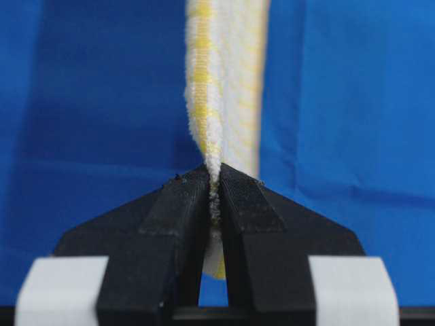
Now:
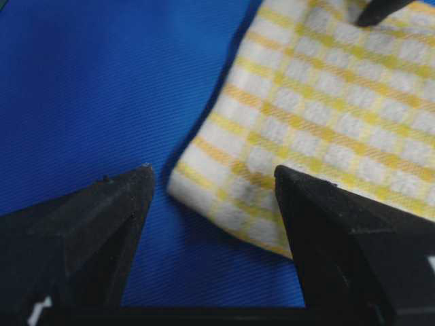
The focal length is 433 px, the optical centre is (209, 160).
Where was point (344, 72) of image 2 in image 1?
out of view
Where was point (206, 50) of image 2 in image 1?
out of view
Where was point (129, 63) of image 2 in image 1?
out of view
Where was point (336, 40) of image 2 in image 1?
out of view
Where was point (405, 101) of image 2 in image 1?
out of view
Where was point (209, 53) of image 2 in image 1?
out of view
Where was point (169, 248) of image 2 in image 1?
out of view
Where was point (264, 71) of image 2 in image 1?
out of view
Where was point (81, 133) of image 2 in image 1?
out of view
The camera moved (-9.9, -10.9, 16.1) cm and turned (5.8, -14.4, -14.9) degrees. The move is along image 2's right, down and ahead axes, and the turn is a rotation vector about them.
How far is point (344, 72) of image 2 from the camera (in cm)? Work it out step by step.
Same point in image 1: out of view, so can't triangulate
Estimated depth ≈ 18.7 cm
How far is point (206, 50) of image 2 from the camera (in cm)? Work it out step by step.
Same point in image 1: out of view, so can't triangulate
Estimated depth ≈ 19.6 cm
